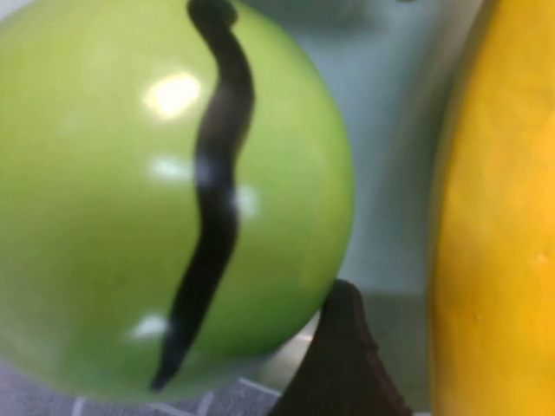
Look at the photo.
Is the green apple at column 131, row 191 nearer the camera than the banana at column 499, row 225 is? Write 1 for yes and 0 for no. 1
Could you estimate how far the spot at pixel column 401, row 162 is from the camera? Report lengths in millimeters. 141 millimetres
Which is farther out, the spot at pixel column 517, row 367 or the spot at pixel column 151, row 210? The spot at pixel column 517, row 367
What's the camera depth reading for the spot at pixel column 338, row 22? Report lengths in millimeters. 131 millimetres
